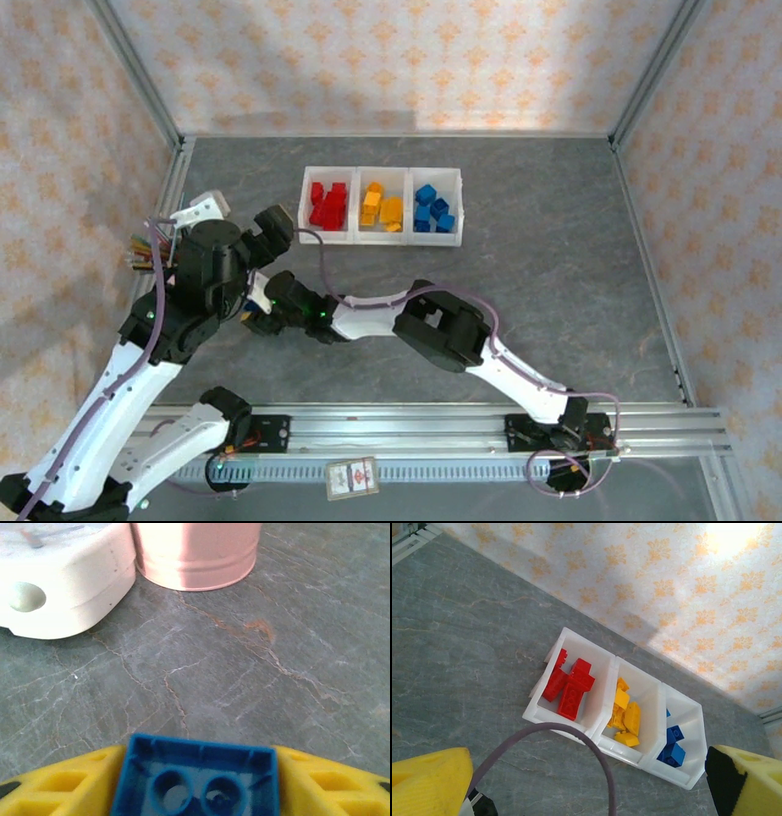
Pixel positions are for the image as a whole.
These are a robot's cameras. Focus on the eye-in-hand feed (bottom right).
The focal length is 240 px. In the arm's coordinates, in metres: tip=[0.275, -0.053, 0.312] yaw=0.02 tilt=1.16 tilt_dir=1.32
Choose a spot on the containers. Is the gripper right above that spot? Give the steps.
Containers: pixel (593, 734)
Going straight down, the gripper lands at: (477, 811)
Error right in the image ≈ 0.162 m
Error up in the image ≈ 0.124 m
Image right, in the arm's axes = (cos(yaw), sin(yaw)) = (cos(0.02), sin(0.02)) = (1.000, 0.020)
Image up, in the arm's axes = (-sin(yaw), cos(yaw)) = (-0.020, 1.000)
Move = error right * image right + error up * image up = 0.162 * (1.000, 0.020) + 0.124 * (-0.020, 1.000) = (0.160, 0.127) m
Target = tip + move = (0.275, -0.053) + (0.160, 0.127) = (0.435, 0.074) m
Distance to move = sqrt(0.160^2 + 0.127^2) = 0.204 m
Lined up (within 0.02 m)? 0.204 >= 0.02, so no
